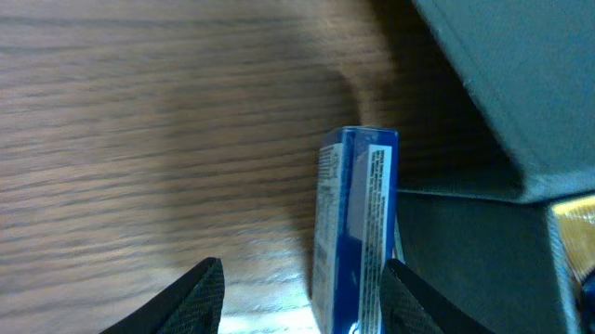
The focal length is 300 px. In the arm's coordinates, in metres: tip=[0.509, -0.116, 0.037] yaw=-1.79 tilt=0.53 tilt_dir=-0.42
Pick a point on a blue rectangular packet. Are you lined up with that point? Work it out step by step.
Blue rectangular packet: pixel (356, 198)
Where the gripper would land: (286, 248)
Offset right in the picture ≈ 0.019 m
Offset up in the picture ≈ 0.024 m
Picture right, in the arm's axes = (cos(yaw), sin(yaw)) = (cos(-1.79), sin(-1.79)) = (-0.217, -0.976)
Picture up, in the arm's axes = (-sin(yaw), cos(yaw)) = (0.976, -0.217)
Move = offset right × picture right + offset up × picture up = 0.019 × (-0.217, -0.976) + 0.024 × (0.976, -0.217) = (0.019, -0.024) m
Target = tip + move = (0.509, -0.116) + (0.019, -0.024) = (0.528, -0.140) m
Distance to move = √(0.019² + (-0.024)²) = 0.031 m
Lined up (within 0.02 m)? 0.031 ≥ 0.02, so no
